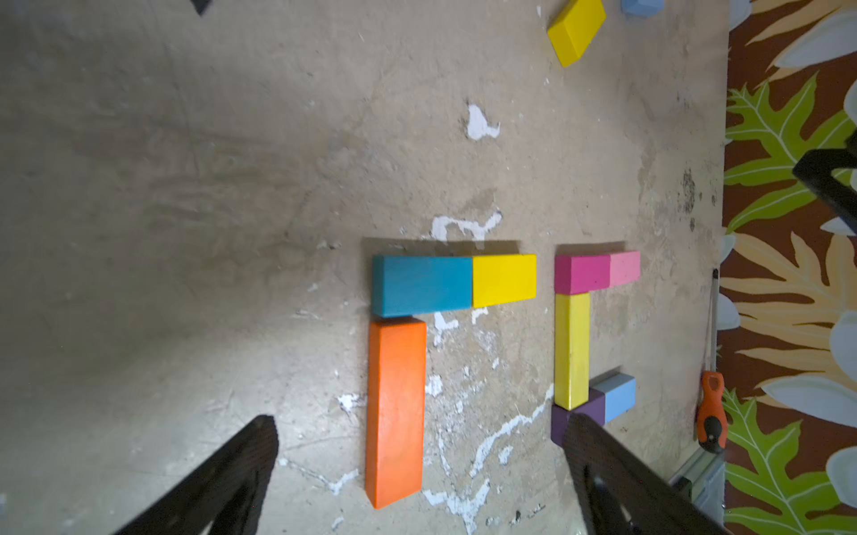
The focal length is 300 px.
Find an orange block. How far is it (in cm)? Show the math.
Location: (397, 337)
Edges: (393, 502), (399, 318)
Apparent size = sqrt((399 - 393)^2 + (502 - 318)^2) = 184 px
Actual size: about 9.2 cm
Depth = focal length * actual size / apparent size = 300 * 9.2 / 184 = 15.0 cm
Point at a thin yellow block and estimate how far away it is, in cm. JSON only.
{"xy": [572, 305], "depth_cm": 24.4}
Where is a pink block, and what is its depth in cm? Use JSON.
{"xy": [581, 273], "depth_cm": 24.7}
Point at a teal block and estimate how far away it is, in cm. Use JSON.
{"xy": [418, 285], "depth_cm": 16.2}
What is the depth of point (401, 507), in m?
0.179
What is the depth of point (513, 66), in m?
0.217
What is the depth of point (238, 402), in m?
0.132
